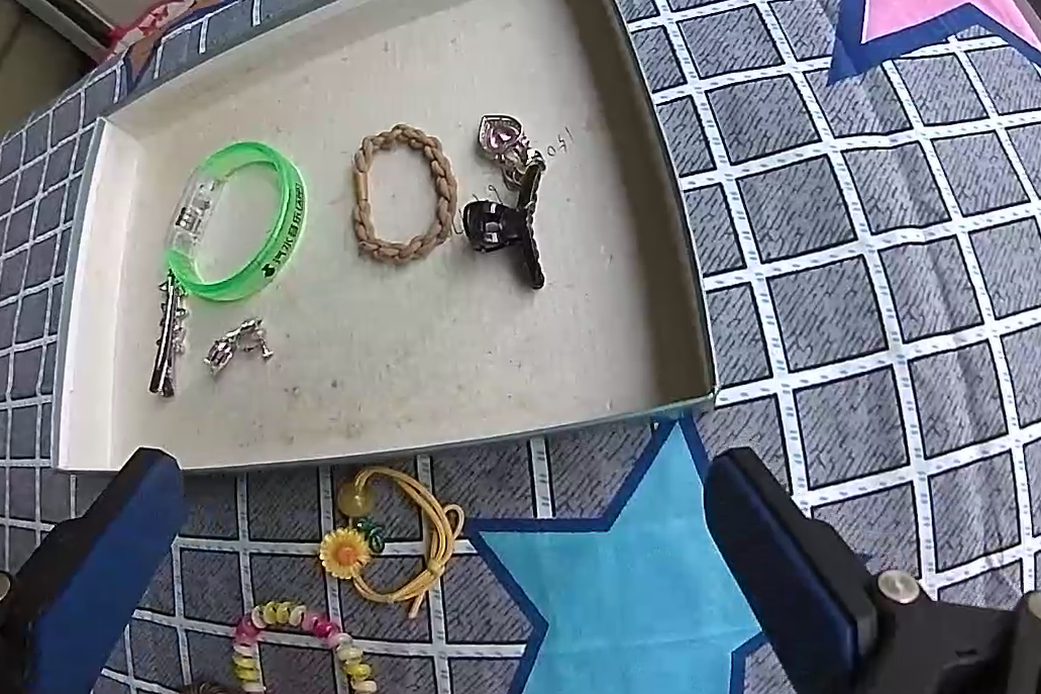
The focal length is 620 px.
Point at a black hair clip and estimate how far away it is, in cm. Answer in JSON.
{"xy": [495, 228], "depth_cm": 21.5}
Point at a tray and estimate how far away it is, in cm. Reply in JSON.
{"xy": [421, 356], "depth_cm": 23.0}
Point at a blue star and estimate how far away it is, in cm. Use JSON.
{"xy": [646, 629], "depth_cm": 17.2}
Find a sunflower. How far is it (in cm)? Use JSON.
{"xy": [343, 552], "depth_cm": 20.8}
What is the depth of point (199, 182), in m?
0.288
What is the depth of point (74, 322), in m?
0.284
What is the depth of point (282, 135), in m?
0.296
